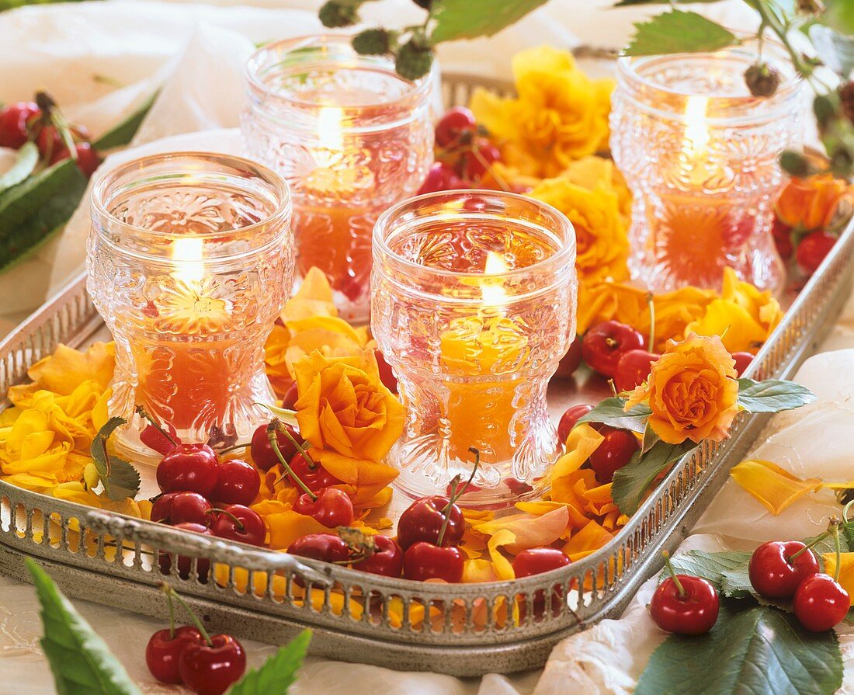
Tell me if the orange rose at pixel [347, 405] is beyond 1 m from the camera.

Nope.

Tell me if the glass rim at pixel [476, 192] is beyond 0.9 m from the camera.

Nope.

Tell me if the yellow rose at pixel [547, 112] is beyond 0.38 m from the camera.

Yep.

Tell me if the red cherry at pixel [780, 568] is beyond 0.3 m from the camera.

Yep.

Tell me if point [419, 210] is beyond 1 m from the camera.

Nope.

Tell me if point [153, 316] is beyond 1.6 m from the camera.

Nope.

